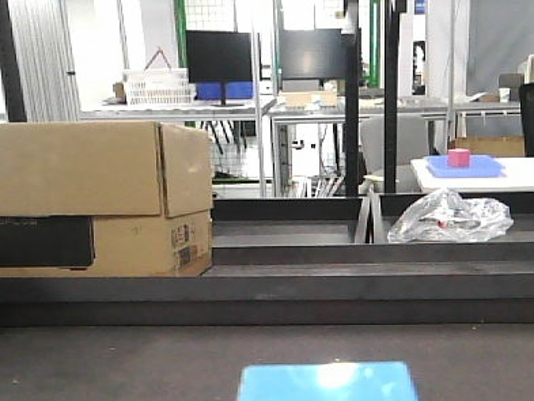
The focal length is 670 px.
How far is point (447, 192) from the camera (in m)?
1.715
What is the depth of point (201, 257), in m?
1.102
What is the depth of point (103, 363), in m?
0.865
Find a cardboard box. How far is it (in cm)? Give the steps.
Location: (14, 199)
Edges: (51, 124), (51, 275)
Apparent size = 275 − 124 = 151 px
Physical size ≈ 21.3 cm
Depth = focal length × physical size ÷ apparent size = 670 × 21.3 ÷ 151 = 94.5 cm
